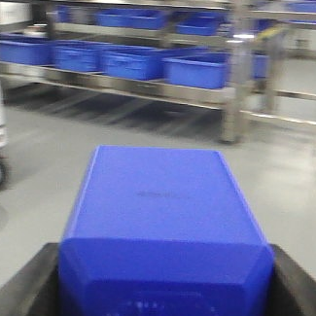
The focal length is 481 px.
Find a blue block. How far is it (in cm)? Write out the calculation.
Position in the image: (162, 233)
Edges: (59, 276), (270, 276)
Apparent span = 270 - 59 = 211 px
True span ≈ 4.8 cm
Depth = focal length * true span / apparent span = 481 * 4.8 / 211 = 10.9 cm
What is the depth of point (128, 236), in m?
0.11
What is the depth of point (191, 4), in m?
2.63
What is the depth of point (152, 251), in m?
0.11
